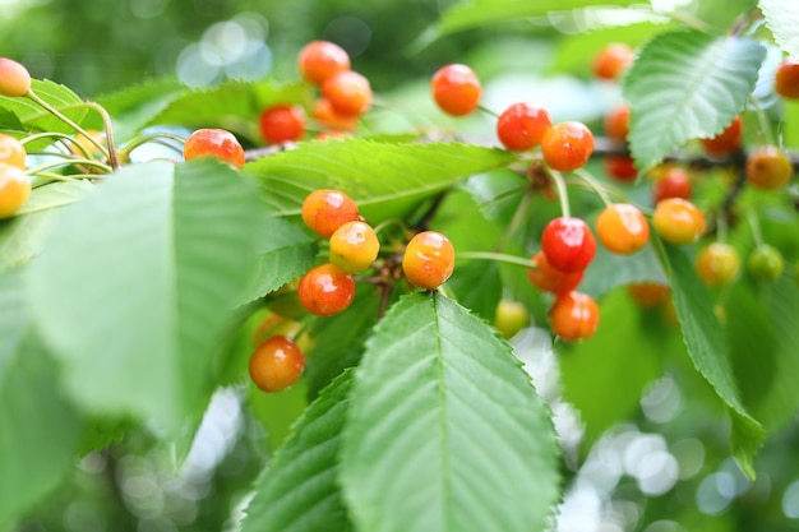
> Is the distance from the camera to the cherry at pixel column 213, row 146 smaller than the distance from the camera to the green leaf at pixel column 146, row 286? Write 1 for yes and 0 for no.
0
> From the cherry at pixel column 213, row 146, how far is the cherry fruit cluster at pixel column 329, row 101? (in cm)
16.7 cm.
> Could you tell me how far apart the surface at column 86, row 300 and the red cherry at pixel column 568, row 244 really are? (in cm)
18.1 cm.
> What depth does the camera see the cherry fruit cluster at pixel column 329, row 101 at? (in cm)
51.0 cm.
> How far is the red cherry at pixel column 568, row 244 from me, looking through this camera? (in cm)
38.9 cm.
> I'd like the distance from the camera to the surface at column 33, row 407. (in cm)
28.4 cm.
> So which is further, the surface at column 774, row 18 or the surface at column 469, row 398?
The surface at column 774, row 18.
